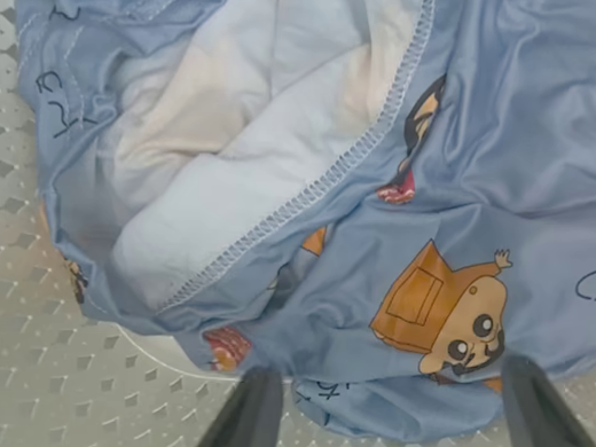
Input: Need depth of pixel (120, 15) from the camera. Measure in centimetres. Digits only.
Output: 19.1
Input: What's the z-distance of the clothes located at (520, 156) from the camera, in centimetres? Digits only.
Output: 17.8
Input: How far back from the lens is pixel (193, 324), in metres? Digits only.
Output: 0.189
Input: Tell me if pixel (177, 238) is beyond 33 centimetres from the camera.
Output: no
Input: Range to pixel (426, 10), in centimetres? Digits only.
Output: 17.8
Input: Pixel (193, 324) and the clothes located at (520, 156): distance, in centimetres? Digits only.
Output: 12.0
